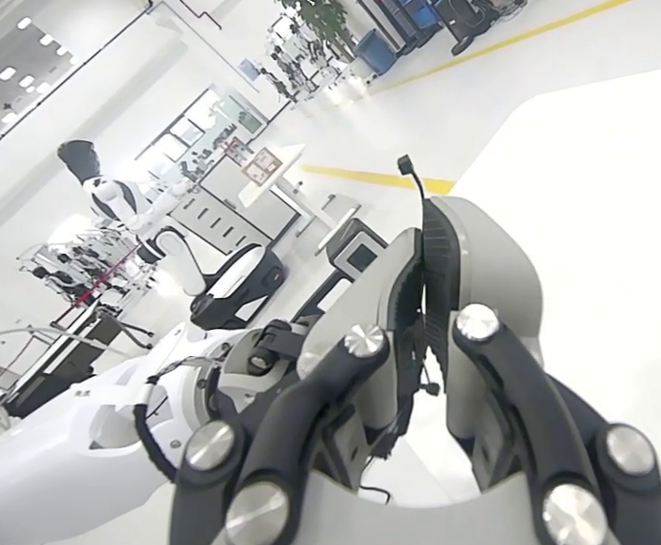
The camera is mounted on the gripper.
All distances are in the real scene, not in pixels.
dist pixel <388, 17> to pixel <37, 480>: 5249 mm
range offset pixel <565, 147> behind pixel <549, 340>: 150 mm
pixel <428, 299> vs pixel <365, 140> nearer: pixel <428, 299>
